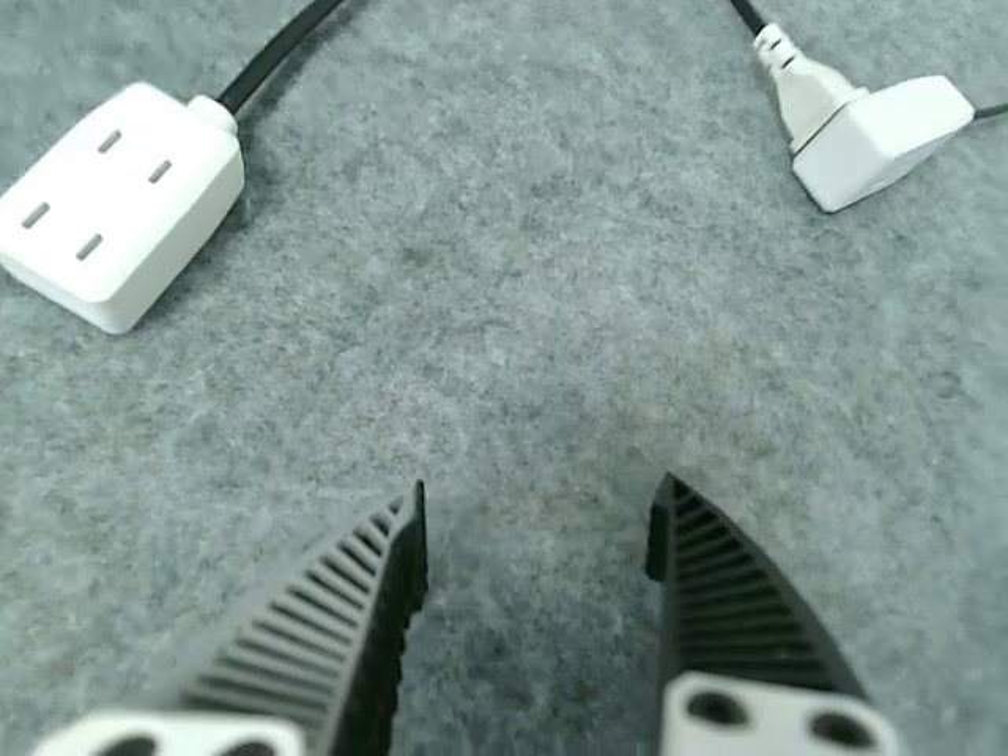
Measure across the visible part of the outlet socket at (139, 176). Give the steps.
True size ≈ 5.1 cm
Opposite edges: (40, 293), (207, 98)
Apparent size = √((207 - 40)² + (293 - 98)²) = 257 px
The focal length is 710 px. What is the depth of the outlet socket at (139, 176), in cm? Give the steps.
Depth = focal length · true size / apparent size = 710 · 5.1 / 257 = 14.1 cm
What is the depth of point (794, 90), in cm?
19.4
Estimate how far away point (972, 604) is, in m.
0.166
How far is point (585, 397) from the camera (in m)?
0.162
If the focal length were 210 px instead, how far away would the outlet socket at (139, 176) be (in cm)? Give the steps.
Depth = focal length · true size / apparent size = 210 · 5.1 / 257 = 4.2 cm
